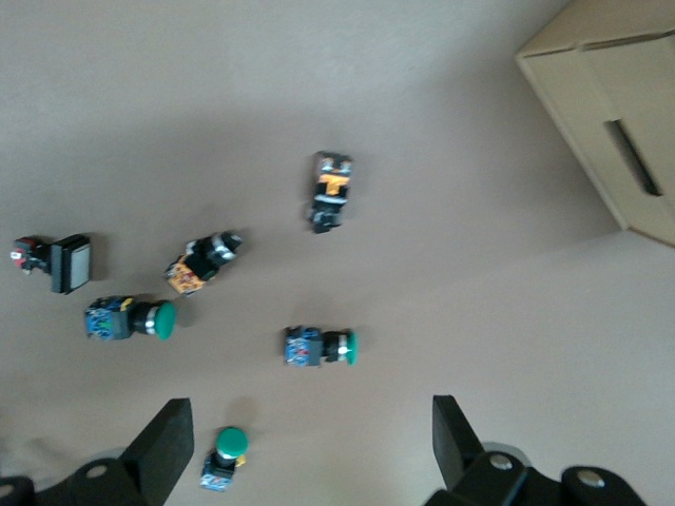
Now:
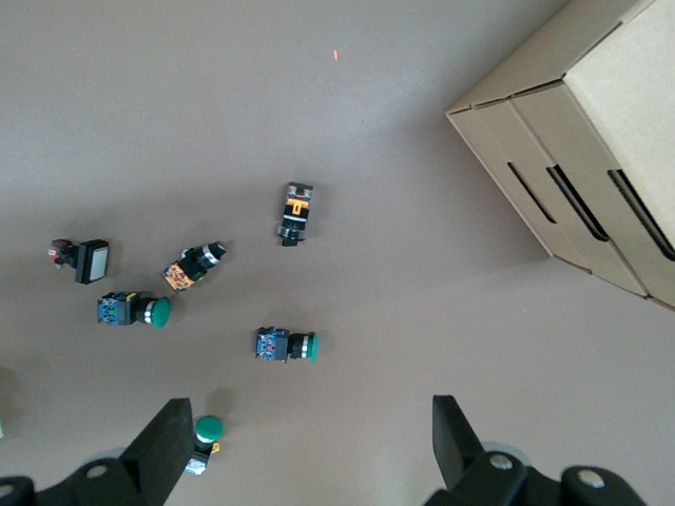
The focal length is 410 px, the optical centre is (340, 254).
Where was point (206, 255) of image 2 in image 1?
[217, 249]
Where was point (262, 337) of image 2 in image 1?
[291, 342]
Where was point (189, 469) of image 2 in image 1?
[211, 486]
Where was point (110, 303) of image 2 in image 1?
[100, 314]
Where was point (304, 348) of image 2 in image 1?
[341, 350]
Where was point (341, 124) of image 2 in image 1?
[384, 73]
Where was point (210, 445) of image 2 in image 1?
[233, 460]
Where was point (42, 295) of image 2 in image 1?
[10, 307]
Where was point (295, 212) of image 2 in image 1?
[330, 192]
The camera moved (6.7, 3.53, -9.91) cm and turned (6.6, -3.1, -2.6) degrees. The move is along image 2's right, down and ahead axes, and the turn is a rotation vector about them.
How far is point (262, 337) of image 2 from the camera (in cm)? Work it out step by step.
Match in image 1: (291, 342)
Lens distortion: small
Without the rotation = (291, 342) rotated by (-6.6, 3.1, 2.6) degrees = (307, 390)
Shift in y = 390 - 337 = 53 px
Pixels from centre = 390 - 254 = 136 px
Depth = (focal length × move down - pixels from centre × move ahead) / shift = (410 × 3.53 - 136 × (-9.91)) / 53 = (1447.3 - (-1347.76)) / 53 = 2795.06 / 53 = 52.7 cm
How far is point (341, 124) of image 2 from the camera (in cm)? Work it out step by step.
Match in image 1: (384, 73)
Lens distortion: small
Without the rotation = (384, 73) rotated by (-6.6, 3.1, 2.6) degrees = (411, 128)
Shift in x = 411 - 341 = 70 px
Pixels from centre = 411 - 340 = 71 px
Depth = (focal length × move right - pixels from centre × move ahead) / shift = (410 × 6.7 - 71 × (-9.91)) / 70 = (2747 - (-703.61)) / 70 = 3450.61 / 70 = 49.3 cm
